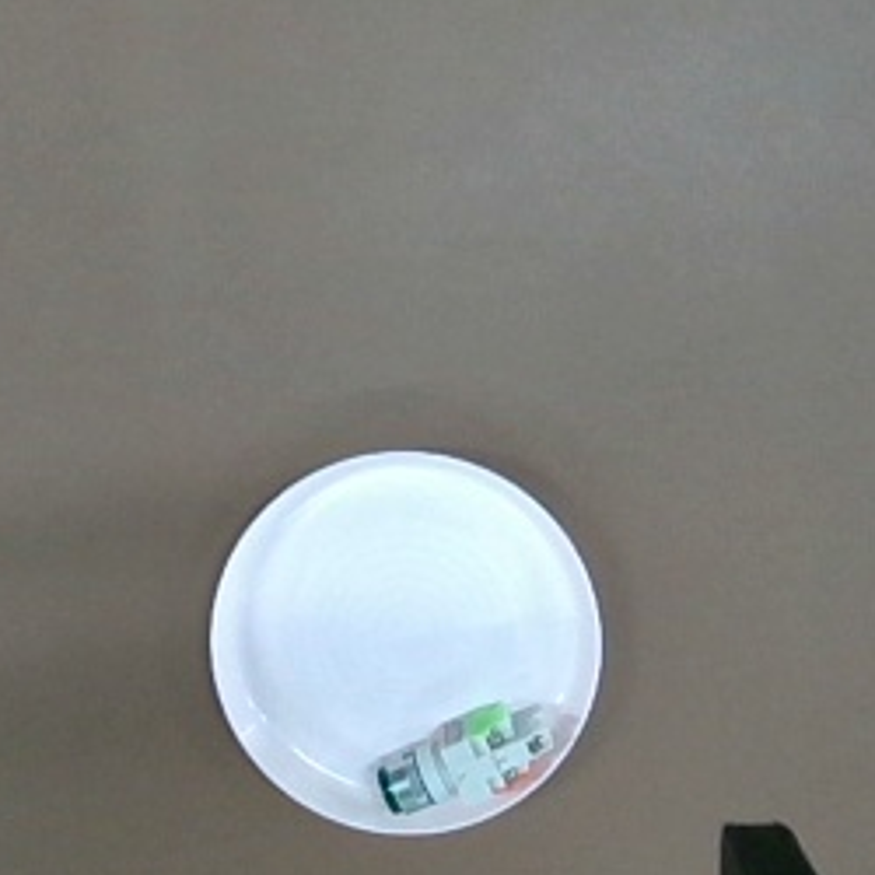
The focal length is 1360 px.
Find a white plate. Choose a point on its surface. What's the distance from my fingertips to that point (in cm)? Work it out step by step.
Where the fingertips would meet: at (324, 855), depth: about 16.4 cm
White plate: at (407, 638), depth: about 65.1 cm
Ahead = object depth - fingertip depth = 65.1 - 16.4 = 48.7 cm
Right of the fingertips: about 0.8 cm
Down from the fingertips: about 7.3 cm
Distance = sqrt(ahead^2 + right^2 + down^2) = sqrt(48.7^2 + 0.8^2 + 7.3^2) = 49.3 cm
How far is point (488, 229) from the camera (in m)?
0.640
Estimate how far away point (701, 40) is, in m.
0.629
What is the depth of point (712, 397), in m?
0.640
